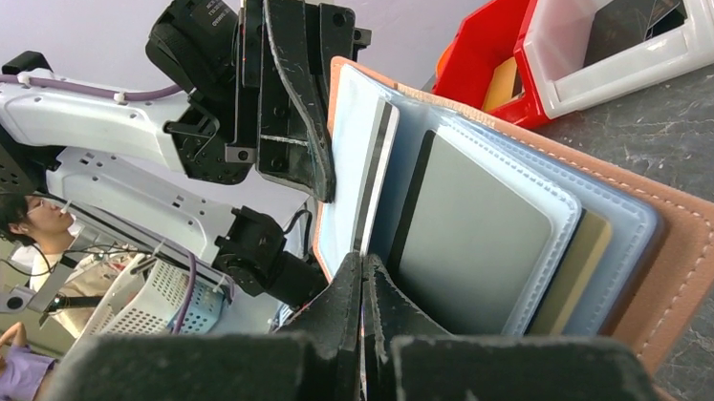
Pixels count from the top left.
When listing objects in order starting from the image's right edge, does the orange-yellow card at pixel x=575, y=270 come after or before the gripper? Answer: Before
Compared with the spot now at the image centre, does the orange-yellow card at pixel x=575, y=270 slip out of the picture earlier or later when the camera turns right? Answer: Later
